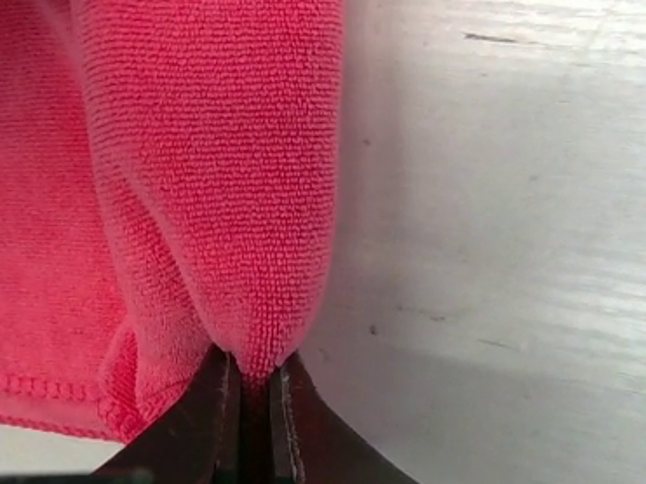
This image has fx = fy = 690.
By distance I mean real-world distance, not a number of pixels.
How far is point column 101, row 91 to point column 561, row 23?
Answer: 88 millimetres
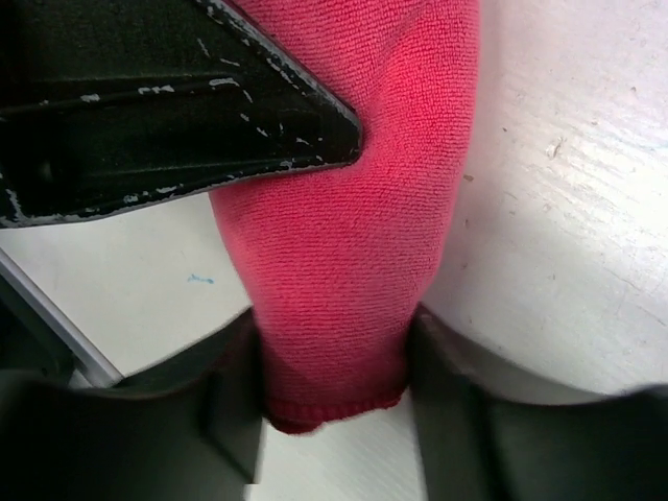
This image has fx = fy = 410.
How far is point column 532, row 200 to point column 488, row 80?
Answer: 45 millimetres
